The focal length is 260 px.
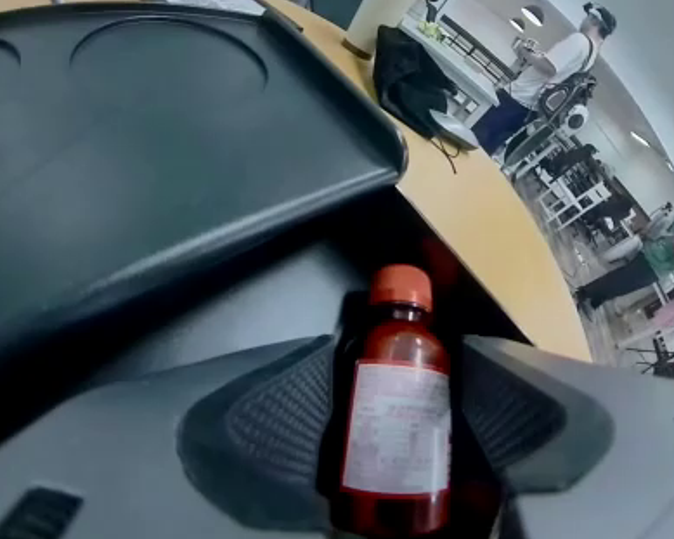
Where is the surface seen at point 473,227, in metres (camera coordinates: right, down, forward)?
(0.146, -0.042, 0.253)

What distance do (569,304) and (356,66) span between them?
0.481 metres

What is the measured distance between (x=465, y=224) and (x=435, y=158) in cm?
10.6

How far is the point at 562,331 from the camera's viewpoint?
237mm

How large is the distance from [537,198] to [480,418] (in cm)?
384.0

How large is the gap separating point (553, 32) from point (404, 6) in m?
4.220

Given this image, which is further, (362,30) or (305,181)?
(362,30)

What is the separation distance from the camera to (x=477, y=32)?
2.492m

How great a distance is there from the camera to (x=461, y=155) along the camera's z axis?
0.342 metres

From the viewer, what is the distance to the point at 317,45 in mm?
310

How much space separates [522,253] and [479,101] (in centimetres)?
120.2

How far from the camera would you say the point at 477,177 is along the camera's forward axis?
0.326m

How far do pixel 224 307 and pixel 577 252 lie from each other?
12.889 feet

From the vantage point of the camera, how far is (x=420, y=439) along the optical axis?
8.3 centimetres

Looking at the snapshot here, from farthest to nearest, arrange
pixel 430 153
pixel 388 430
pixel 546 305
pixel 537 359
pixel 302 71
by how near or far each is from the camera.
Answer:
pixel 430 153 → pixel 546 305 → pixel 302 71 → pixel 388 430 → pixel 537 359

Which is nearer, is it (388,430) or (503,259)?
(388,430)

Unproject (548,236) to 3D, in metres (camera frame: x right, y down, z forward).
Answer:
(2.303, -0.275, 2.279)

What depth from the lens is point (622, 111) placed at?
205.7cm

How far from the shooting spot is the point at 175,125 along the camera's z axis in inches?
3.05

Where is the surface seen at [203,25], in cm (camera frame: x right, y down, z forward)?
(-8.1, -12.4, 10.1)

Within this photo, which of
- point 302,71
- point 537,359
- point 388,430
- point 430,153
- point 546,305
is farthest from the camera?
point 430,153

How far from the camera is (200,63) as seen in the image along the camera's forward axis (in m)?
0.093
